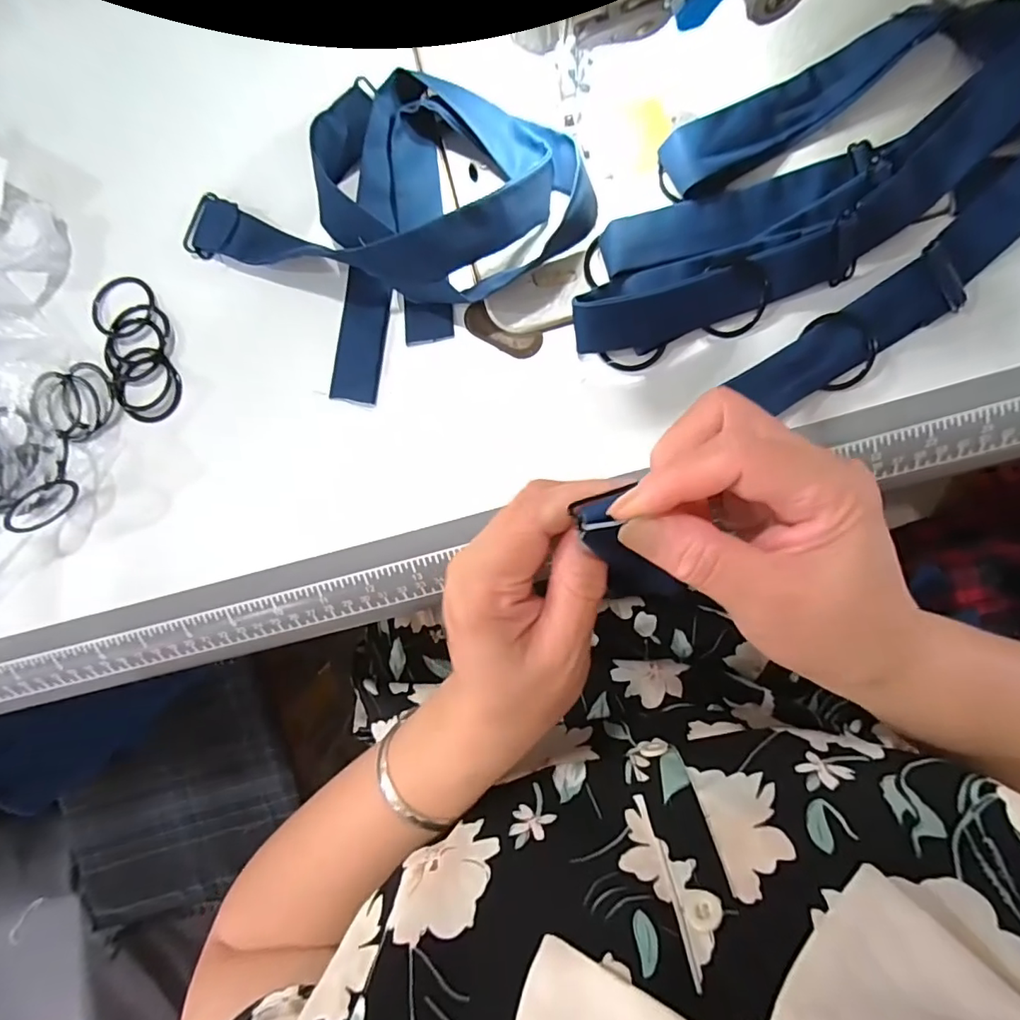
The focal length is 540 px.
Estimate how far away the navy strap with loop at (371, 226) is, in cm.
25.6
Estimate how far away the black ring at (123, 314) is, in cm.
28.6
